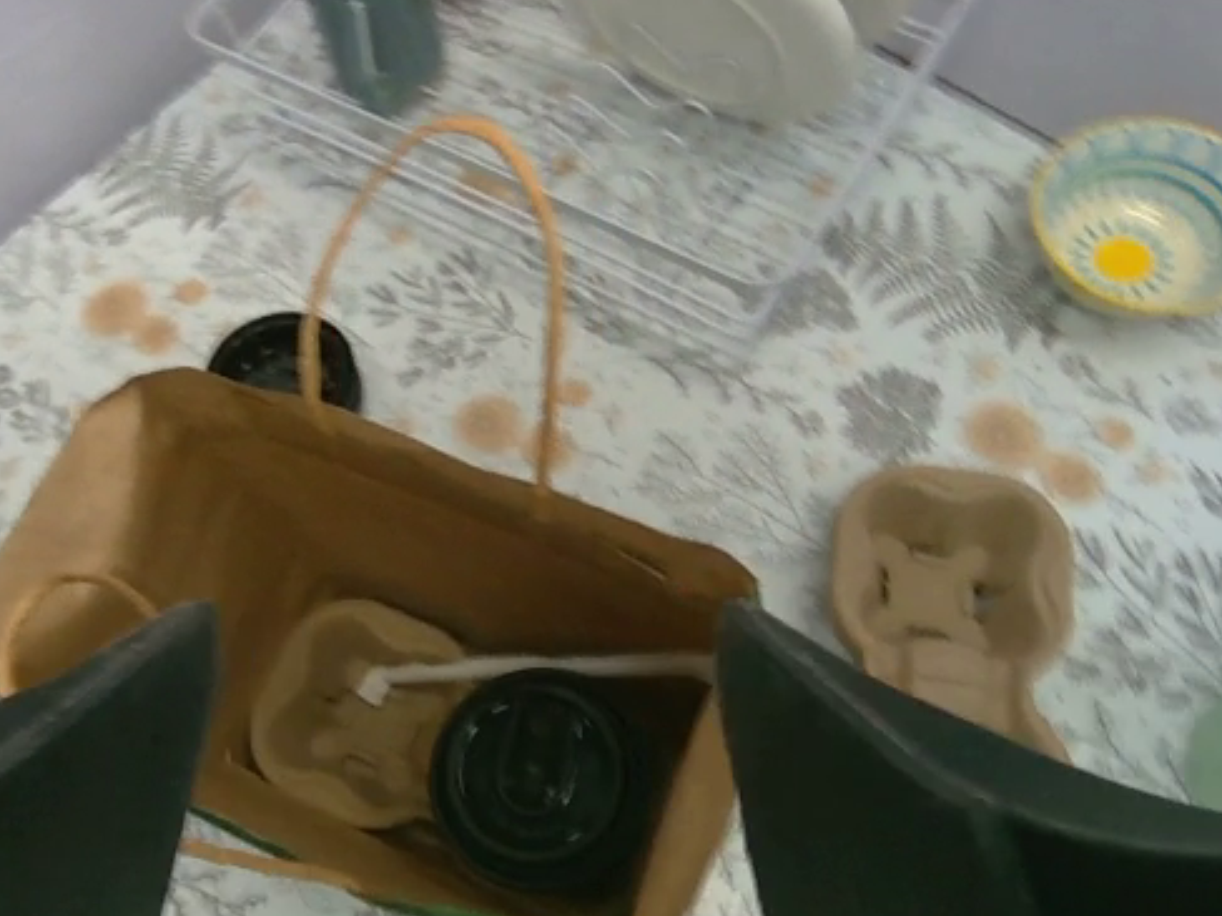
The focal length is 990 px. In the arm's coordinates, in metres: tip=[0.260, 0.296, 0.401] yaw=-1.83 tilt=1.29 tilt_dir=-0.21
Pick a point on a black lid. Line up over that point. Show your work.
Black lid: pixel (540, 786)
Where the gripper would land: (584, 809)
Gap right in the image ≈ -0.017 m
Gap up in the image ≈ 0.009 m
Image right, in the arm's axes = (cos(yaw), sin(yaw)) = (cos(-1.83), sin(-1.83)) = (-0.256, -0.967)
Image up, in the arm's axes = (-sin(yaw), cos(yaw)) = (0.967, -0.256)
Move = gap right × image right + gap up × image up = -0.017 × (-0.256, -0.967) + 0.009 × (0.967, -0.256) = (0.013, 0.014) m
Target = tip + move = (0.260, 0.296) + (0.013, 0.014) = (0.273, 0.310) m
Distance to move = √(0.013² + 0.014²) = 0.019 m
Lined up before moving (within 0.02 m)? 0.019 < 0.02, so yes
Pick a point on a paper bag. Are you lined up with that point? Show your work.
Paper bag: pixel (196, 485)
Where the gripper would land: (584, 809)
Gap right in the image ≈ -0.131 m
Gap up in the image ≈ 0.107 m
Image right, in the arm's axes = (cos(yaw), sin(yaw)) = (cos(-1.83), sin(-1.83)) = (-0.256, -0.967)
Image up, in the arm's axes = (-sin(yaw), cos(yaw)) = (0.967, -0.256)
Move = gap right × image right + gap up × image up = -0.131 × (-0.256, -0.967) + 0.107 × (0.967, -0.256) = (0.137, 0.099) m
Target = tip + move = (0.260, 0.296) + (0.137, 0.099) = (0.397, 0.395) m
Distance to move = √(0.137² + 0.099²) = 0.169 m
Lined up (within 0.02 m)? 0.169 ≥ 0.02, so no
